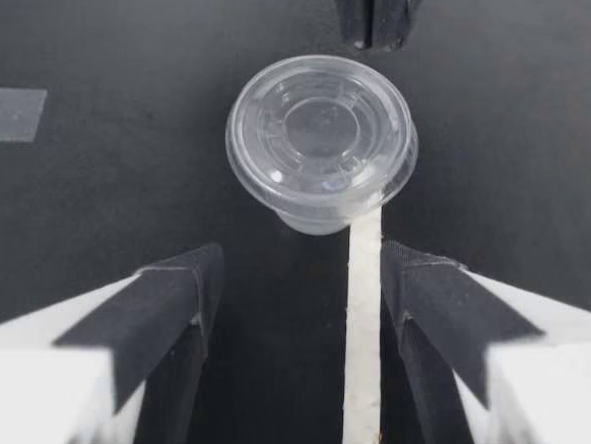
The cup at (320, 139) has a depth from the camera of 0.161 m.
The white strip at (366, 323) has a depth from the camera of 0.173 m.
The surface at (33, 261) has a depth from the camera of 0.180 m.
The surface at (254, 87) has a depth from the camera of 0.163 m.
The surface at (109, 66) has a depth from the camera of 0.208 m.
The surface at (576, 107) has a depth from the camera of 0.201 m.
